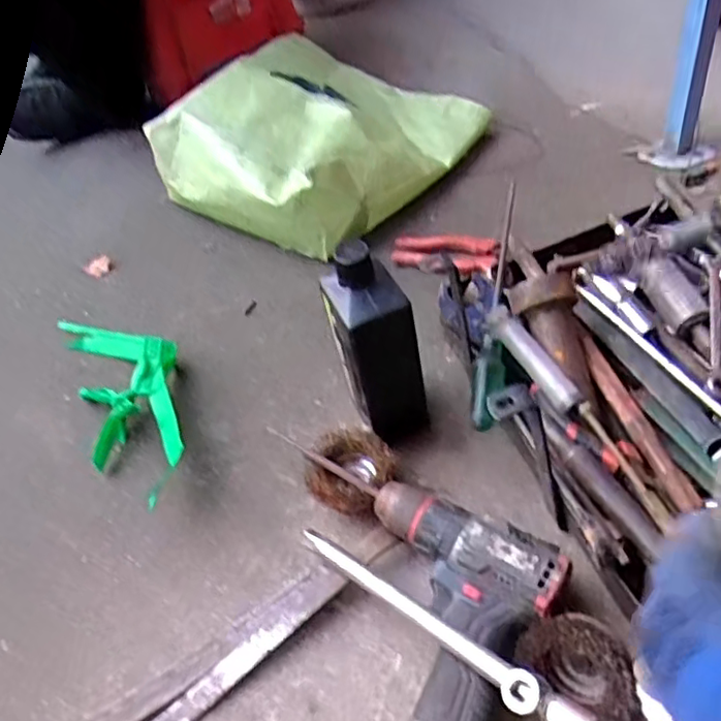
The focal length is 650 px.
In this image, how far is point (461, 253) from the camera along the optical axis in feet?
2.382

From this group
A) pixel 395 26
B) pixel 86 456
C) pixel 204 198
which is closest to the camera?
pixel 86 456

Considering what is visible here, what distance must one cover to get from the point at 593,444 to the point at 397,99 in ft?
1.927

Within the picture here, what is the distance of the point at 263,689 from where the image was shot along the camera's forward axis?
462 millimetres

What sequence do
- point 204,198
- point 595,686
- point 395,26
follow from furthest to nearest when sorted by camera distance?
point 395,26
point 204,198
point 595,686

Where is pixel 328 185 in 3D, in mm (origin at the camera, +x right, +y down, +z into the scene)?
(-34, -191, 706)

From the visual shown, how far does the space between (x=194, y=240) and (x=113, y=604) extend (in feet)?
1.499

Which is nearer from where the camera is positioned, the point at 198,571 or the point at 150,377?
the point at 198,571

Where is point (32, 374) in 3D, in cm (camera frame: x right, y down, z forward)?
(-35.5, 1.5, 70.0)

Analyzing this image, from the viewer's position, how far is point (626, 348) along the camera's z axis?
0.523 m

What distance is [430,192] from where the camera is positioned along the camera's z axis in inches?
31.89

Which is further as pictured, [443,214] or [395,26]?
[395,26]

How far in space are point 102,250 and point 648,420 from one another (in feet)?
2.169

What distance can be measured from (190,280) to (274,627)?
0.433 meters

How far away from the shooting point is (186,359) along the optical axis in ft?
2.268

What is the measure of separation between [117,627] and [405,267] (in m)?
0.456

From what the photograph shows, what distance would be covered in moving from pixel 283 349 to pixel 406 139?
0.338m

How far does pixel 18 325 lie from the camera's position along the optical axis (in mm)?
755

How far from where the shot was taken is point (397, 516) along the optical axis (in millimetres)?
498

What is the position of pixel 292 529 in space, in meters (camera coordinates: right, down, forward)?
(-0.057, 0.143, 0.550)

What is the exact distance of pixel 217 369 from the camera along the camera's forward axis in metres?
0.676

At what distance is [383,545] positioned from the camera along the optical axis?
1.658 feet

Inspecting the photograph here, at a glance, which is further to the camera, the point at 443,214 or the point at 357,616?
the point at 443,214
